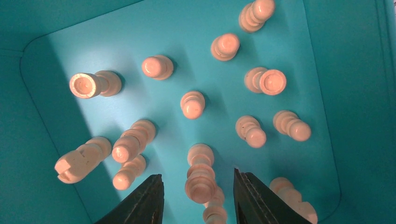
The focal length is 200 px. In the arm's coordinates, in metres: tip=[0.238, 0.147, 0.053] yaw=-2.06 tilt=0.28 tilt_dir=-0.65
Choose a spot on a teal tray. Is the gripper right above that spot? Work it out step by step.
Teal tray: at (280, 46)
Where the gripper would land: (202, 184)
Gap right in the picture ≈ 0.051 m
Gap up in the picture ≈ 0.069 m
Picture right, in the arm's axes = (cos(yaw), sin(yaw)) = (cos(-2.06), sin(-2.06)) = (-0.470, -0.883)
Picture up, in the arm's axes = (-sin(yaw), cos(yaw)) = (0.883, -0.470)
Move = gap right × picture right + gap up × picture up = 0.051 × (-0.470, -0.883) + 0.069 × (0.883, -0.470) = (0.037, -0.077) m
Target = tip + move = (0.238, 0.147) + (0.037, -0.077) = (0.275, 0.070) m
Distance to move = √(0.037² + (-0.077)²) = 0.085 m
Lined up (within 0.02 m)? 0.085 ≥ 0.02, so no
